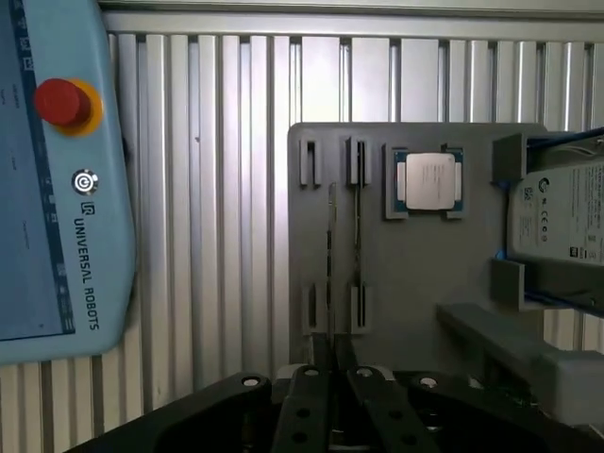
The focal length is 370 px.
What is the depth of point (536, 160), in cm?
25.8
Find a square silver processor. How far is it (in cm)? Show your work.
Pixel: (428, 179)
Opposite edges: (397, 181), (461, 181)
Apparent span = 461 - 397 = 64 px
True span: about 4.9 cm
Distance from the camera = focal length * true span / apparent span = 370 * 4.9 / 64 = 28.3 cm
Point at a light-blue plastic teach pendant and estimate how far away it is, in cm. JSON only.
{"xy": [66, 238], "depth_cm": 25.5}
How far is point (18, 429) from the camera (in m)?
0.29
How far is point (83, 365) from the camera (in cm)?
29.2
